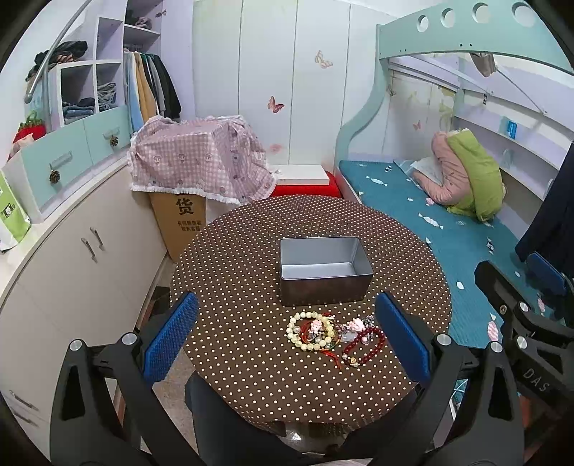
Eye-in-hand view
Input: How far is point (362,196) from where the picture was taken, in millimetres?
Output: Somewhere near 1252 millimetres.
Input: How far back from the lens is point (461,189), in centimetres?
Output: Estimated at 103.1 centimetres.
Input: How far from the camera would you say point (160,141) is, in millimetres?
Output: Approximately 882 millimetres.
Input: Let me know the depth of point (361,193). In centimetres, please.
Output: Estimated at 128.2 centimetres.
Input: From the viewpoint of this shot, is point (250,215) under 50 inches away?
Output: yes
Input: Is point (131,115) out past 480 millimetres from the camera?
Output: yes
